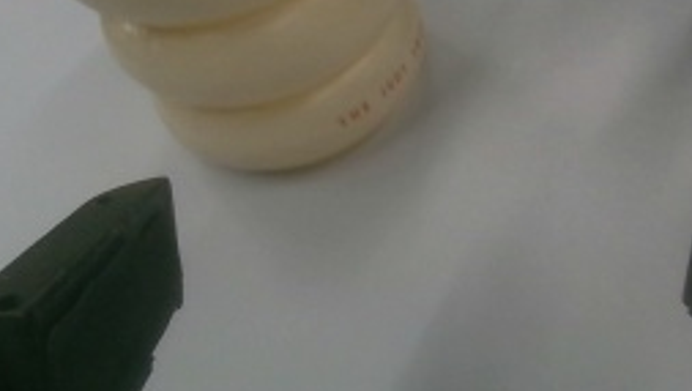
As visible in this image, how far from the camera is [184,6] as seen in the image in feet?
0.492

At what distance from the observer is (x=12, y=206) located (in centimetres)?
23.6

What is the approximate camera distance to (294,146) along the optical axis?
193 millimetres

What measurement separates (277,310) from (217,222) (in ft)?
0.138

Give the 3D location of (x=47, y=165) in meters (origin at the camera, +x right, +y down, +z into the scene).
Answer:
(-0.120, -0.012, 0.244)

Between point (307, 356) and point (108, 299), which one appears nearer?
point (108, 299)

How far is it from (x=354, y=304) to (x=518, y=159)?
7.1cm

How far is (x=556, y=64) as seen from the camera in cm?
21.0

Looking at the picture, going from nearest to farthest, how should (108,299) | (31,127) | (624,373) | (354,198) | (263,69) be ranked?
(108,299)
(624,373)
(263,69)
(354,198)
(31,127)

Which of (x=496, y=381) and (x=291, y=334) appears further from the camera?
(x=291, y=334)

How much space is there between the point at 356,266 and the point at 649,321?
0.083m

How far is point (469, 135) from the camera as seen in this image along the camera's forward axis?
0.662 ft

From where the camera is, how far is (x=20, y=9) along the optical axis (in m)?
0.326

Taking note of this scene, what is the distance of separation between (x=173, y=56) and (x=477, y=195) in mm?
100

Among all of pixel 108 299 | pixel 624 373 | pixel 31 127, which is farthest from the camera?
pixel 31 127

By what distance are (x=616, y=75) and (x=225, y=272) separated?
0.149 m

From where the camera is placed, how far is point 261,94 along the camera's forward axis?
17.6 cm

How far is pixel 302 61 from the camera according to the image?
17.0 cm

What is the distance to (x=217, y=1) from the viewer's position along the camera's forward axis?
0.490 feet

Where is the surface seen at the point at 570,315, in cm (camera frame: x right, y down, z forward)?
(6.1, 3.2, 15.9)

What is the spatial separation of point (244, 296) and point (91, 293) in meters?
0.120

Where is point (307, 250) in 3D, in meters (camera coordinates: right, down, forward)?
(-0.012, 0.017, 0.191)
